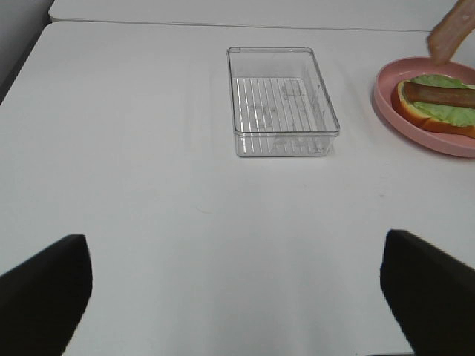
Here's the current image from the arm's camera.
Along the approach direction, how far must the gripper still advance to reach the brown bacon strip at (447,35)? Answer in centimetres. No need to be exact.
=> Moving straight along its axis, the tool tip reaches the level of the brown bacon strip at (447,35) after 36 centimetres.
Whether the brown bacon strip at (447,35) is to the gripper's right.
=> yes
